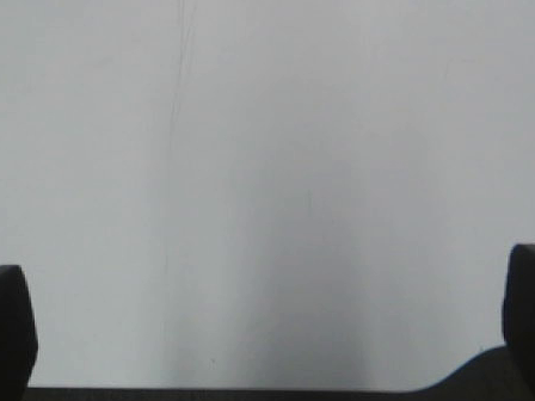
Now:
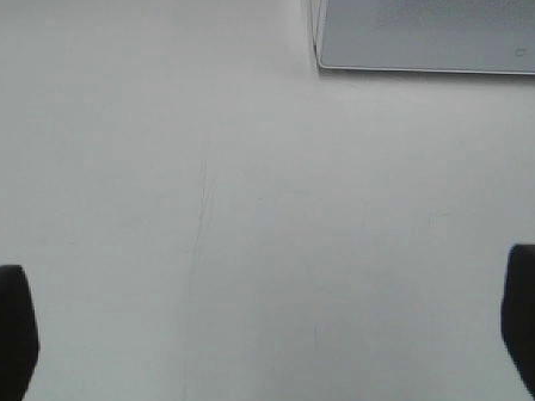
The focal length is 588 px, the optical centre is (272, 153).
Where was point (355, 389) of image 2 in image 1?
[347, 264]
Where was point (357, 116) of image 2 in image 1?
out of view
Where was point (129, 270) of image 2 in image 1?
[97, 128]
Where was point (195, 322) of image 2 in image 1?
[174, 190]
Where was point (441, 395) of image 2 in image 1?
[437, 270]
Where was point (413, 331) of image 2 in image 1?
[414, 201]
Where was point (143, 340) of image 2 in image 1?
[117, 209]
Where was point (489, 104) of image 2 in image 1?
out of view
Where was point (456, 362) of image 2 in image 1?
[457, 235]
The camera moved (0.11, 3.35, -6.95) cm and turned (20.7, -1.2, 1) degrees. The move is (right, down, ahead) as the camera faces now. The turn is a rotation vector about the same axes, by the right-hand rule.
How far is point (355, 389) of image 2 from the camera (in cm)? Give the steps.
Same point in image 1: (347, 264)
Lens distortion: small
Without the rotation = (347, 264) rotated by (-20.7, 1.2, -1) degrees = (376, 511)
Shift in y = 511 − 389 = 122 px
Pixels from centre = 511 − 153 = 358 px
Depth = (focal length × move down − pixels from centre × move ahead) ÷ shift = (588 × 3.35 − 358 × (-6.95)) ÷ 122 = (1969.8 − (-2488.1)) ÷ 122 = 4457.9 ÷ 122 = 36.5 cm
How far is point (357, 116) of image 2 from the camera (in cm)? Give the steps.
Same point in image 1: out of view, so can't triangulate
Depth ≈ 52.4 cm
